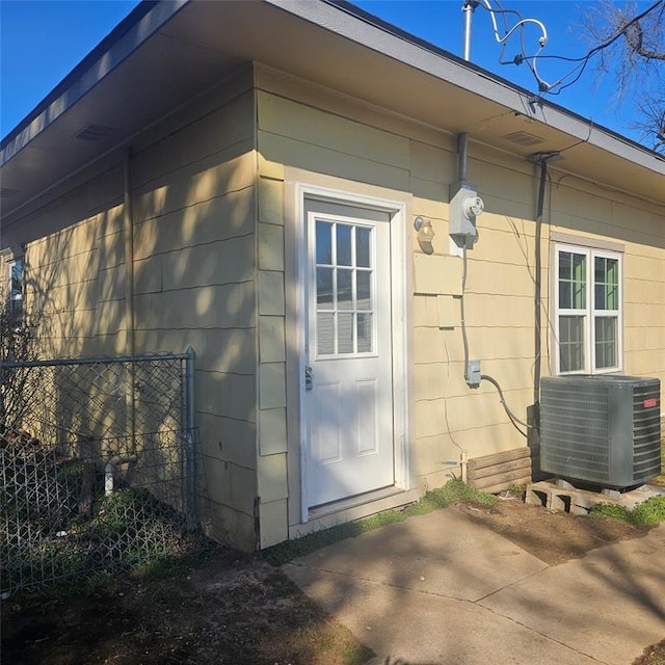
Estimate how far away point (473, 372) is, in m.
5.008
